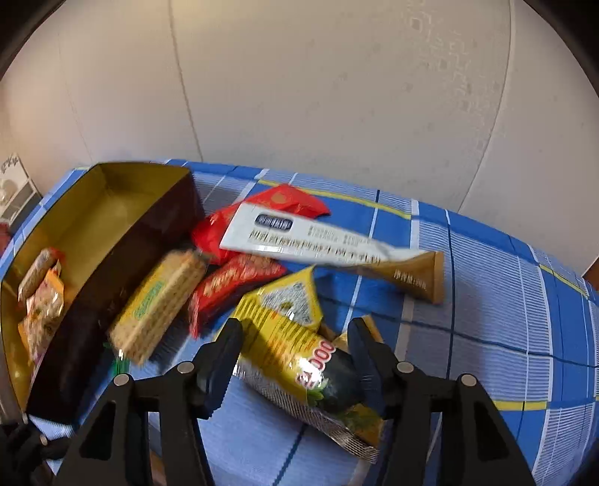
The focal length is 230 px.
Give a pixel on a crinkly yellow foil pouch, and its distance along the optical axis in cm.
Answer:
(299, 354), 10.4 cm

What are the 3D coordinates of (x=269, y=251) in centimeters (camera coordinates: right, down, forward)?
(-1.9, -0.7, 16.4)

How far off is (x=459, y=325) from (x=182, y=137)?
1.404 feet

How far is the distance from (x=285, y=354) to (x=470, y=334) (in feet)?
0.441

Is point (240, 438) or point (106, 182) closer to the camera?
point (240, 438)

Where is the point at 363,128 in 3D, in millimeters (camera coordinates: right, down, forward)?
(74, -147, 217)

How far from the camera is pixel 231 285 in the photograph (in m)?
0.145

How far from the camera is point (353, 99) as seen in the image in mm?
195

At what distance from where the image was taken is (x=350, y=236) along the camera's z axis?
16.7cm

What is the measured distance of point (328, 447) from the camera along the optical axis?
9.6 centimetres

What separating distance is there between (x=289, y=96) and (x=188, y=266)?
0.214m

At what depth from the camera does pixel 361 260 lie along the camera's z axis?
0.153m

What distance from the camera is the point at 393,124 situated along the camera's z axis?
200mm

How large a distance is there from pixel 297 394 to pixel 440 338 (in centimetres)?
10.3

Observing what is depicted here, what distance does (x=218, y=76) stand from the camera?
0.209 m

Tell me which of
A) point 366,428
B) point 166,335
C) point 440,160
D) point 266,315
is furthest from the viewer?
point 440,160

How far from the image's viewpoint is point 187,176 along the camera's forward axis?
173 millimetres

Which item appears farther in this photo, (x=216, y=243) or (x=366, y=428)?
(x=216, y=243)
